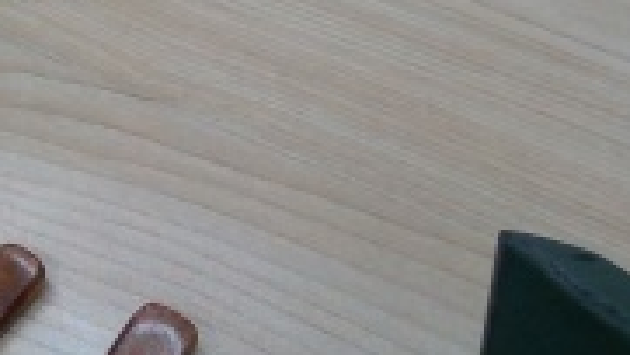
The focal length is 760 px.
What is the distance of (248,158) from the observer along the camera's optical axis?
0.674ft

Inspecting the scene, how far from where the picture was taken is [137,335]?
0.529 feet

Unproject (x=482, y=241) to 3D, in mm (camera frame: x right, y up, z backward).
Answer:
(40, -16, -195)

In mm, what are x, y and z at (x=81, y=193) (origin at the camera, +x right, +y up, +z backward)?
(-62, -4, -193)

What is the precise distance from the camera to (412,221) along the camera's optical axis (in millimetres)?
198

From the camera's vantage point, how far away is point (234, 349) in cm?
17.0

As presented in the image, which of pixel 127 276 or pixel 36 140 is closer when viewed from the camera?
pixel 127 276

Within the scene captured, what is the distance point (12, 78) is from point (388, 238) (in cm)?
12.0

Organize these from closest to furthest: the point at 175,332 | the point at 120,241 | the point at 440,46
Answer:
the point at 175,332 → the point at 120,241 → the point at 440,46

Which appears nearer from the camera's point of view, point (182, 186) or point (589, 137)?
point (182, 186)

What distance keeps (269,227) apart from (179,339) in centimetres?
4.1

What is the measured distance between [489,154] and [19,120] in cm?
13.0

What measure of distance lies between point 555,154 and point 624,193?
19 millimetres

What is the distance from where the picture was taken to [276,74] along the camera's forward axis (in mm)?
226

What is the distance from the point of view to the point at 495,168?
210mm

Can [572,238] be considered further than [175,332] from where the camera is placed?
Yes

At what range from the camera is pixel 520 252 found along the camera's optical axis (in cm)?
9.7

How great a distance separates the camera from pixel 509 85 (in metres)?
0.231

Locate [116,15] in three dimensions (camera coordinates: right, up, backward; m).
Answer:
(-0.064, 0.052, -0.237)

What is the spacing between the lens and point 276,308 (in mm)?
178

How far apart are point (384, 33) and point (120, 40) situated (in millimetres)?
81

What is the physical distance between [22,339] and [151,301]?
32 mm

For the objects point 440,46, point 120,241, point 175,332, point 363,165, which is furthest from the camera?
point 440,46
